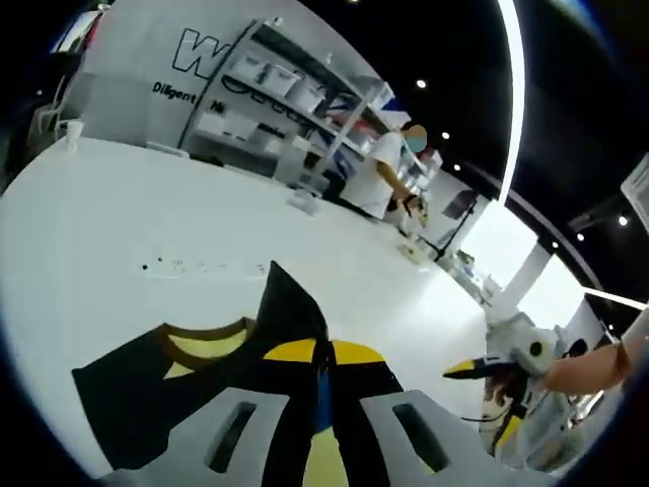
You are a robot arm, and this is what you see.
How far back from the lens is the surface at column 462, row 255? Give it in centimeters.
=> 338.3 centimeters.
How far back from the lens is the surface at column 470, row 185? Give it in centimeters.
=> 456.8 centimeters.
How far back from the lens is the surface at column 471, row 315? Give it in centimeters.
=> 100.9 centimeters.
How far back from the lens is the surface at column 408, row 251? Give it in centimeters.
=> 127.9 centimeters.
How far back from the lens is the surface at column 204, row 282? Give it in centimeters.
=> 29.2 centimeters.
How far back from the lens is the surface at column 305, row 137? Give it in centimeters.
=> 265.8 centimeters.
